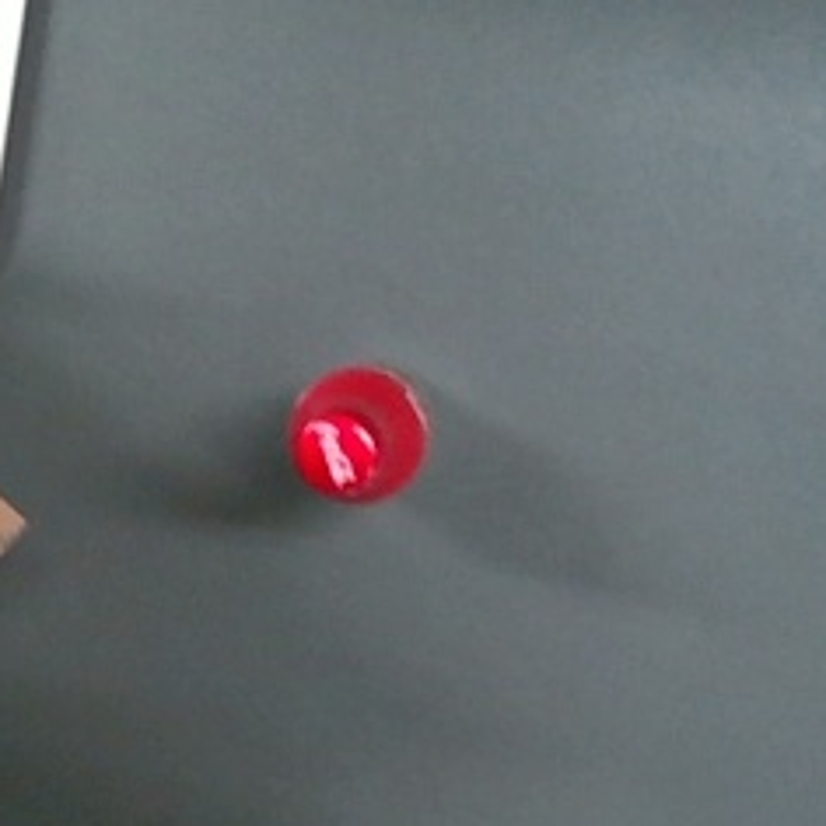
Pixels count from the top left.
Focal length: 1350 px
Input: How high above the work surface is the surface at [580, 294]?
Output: Roughly 0.0 in
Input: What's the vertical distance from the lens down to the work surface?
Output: Roughly 24.5 in
